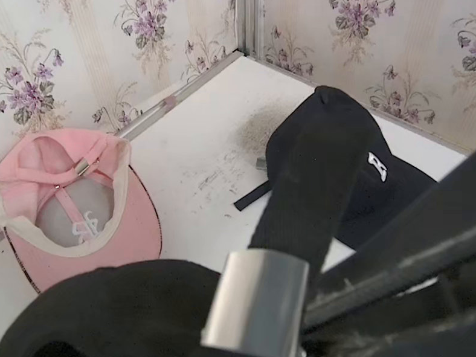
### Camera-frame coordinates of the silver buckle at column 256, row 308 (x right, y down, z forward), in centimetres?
(0.6, 2.7, 7.8)

